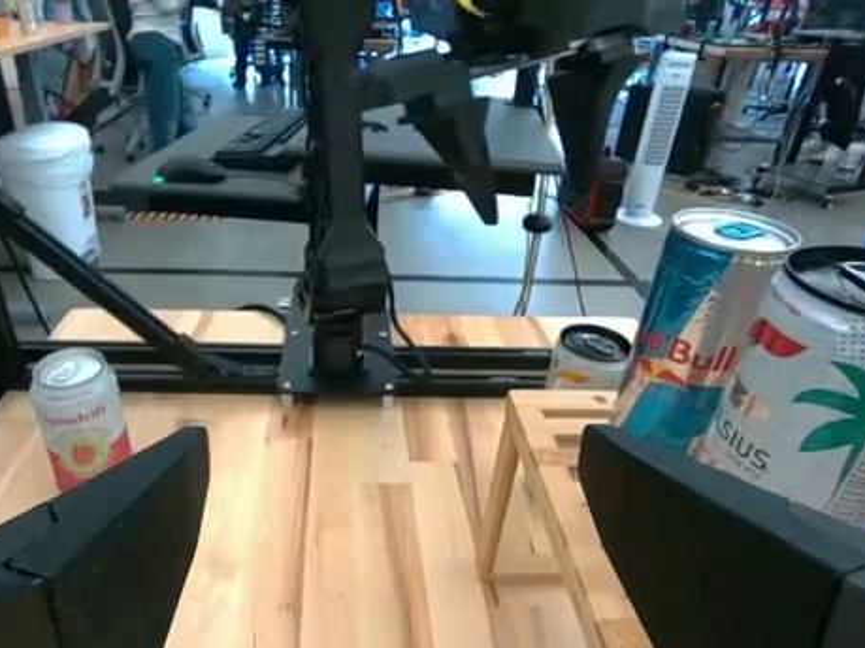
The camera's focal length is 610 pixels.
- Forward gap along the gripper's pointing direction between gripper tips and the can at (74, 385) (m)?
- about 0.333 metres
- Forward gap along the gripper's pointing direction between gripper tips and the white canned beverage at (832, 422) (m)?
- about 0.063 metres
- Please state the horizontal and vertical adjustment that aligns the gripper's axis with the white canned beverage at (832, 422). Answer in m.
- right by 0.133 metres / down by 0.029 metres
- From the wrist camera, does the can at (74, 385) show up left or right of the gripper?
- left
